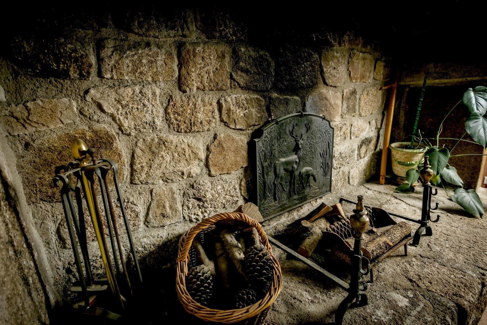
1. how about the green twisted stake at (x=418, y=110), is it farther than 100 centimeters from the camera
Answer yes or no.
yes
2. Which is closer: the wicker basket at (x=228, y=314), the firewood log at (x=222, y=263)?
the wicker basket
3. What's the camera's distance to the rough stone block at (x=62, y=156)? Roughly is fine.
approx. 107 centimeters
